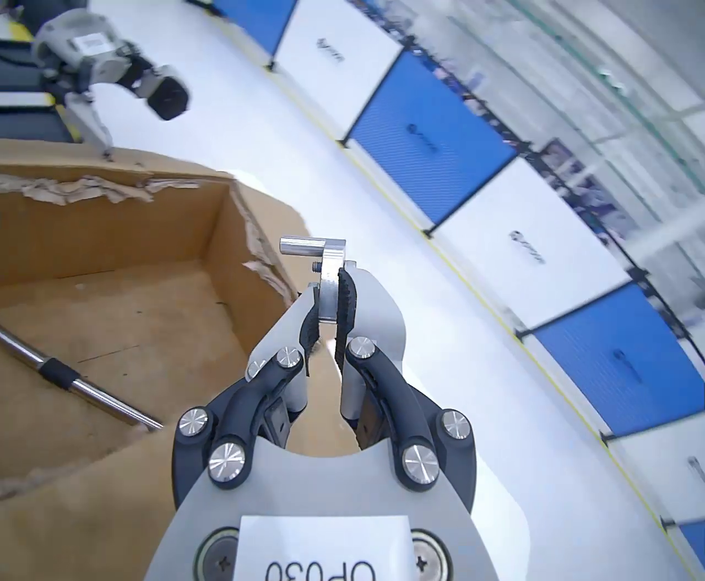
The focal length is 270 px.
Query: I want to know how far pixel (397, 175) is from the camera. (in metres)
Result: 2.798 metres or so.
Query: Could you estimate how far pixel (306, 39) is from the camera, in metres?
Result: Roughly 2.729 metres from the viewpoint.
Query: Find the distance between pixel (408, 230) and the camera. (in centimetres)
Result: 243.3 centimetres, roughly.
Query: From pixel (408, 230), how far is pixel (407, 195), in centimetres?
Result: Best guess: 60.3 centimetres.
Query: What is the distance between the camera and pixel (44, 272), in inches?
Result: Somewhere near 10.9 inches.
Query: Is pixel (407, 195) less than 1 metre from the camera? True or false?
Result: false
